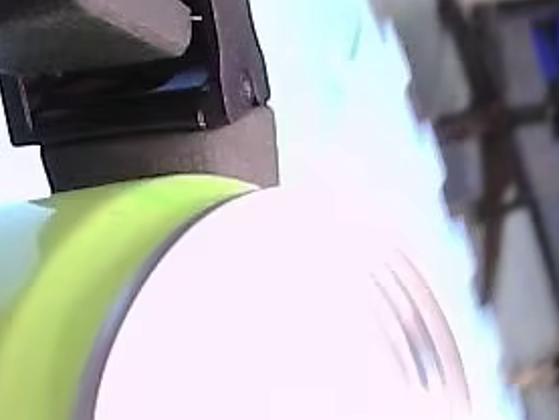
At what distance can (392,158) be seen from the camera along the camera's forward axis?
1.910ft

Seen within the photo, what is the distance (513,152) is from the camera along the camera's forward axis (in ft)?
7.090

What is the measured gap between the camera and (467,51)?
84.10 inches

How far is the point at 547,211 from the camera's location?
269.7cm

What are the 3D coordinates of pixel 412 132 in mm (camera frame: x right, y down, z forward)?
(61, -36, 611)

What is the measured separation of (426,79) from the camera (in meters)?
2.213

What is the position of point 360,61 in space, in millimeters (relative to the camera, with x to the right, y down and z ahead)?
(35, -63, 564)

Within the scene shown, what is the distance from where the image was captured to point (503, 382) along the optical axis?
69.7cm

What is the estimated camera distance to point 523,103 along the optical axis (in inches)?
84.12

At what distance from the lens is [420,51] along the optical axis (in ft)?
7.236

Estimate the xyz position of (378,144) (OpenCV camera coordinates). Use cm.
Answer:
(4.2, -2.8, 56.8)

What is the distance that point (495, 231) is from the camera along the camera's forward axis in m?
2.164
